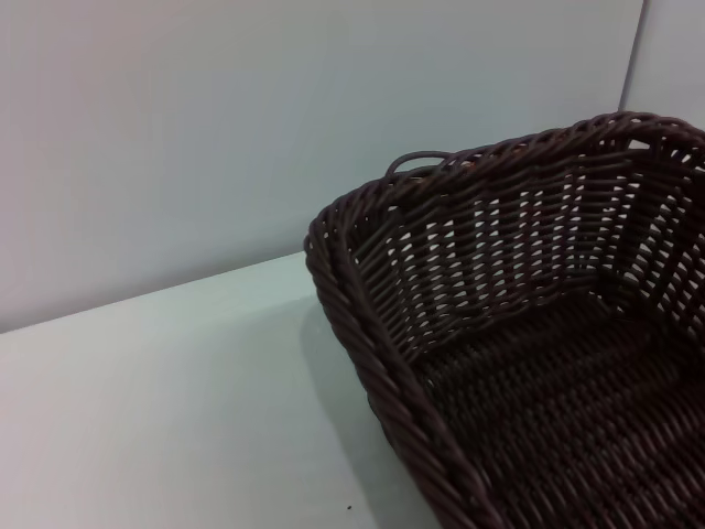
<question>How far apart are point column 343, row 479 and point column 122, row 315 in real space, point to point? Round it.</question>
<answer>Approximately 17 cm.</answer>
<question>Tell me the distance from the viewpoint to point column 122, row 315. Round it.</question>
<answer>Approximately 38 cm.</answer>
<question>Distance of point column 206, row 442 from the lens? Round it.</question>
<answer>Approximately 32 cm.</answer>
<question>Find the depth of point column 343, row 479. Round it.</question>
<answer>Approximately 30 cm.</answer>
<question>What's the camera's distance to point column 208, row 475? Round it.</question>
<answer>Approximately 30 cm.</answer>
